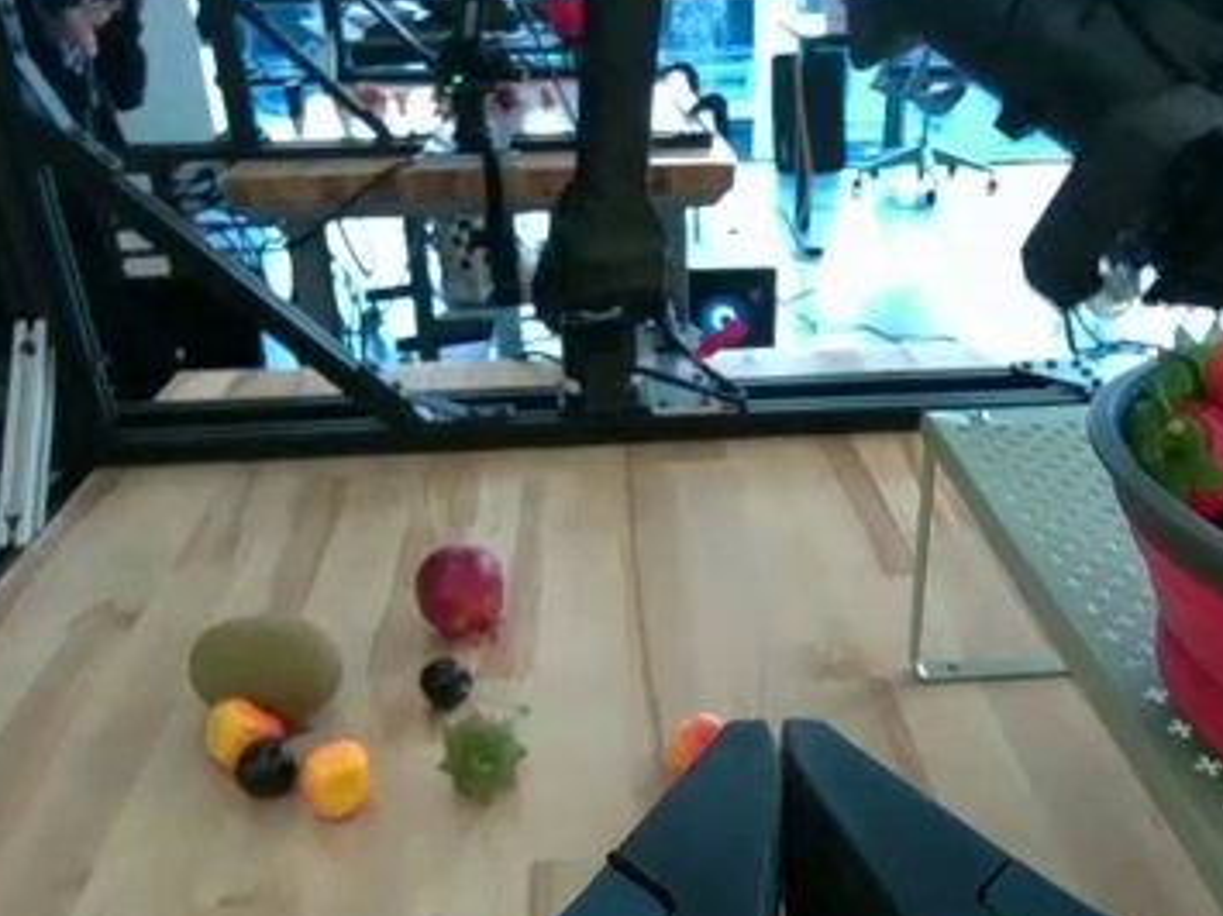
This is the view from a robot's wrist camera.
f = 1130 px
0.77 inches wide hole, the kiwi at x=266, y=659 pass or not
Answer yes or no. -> no
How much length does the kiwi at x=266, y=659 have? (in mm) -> Estimated 68 millimeters.
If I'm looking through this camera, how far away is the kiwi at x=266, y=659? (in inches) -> Around 20.1 inches.
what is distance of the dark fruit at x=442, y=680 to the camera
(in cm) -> Maybe 53.2 centimeters.
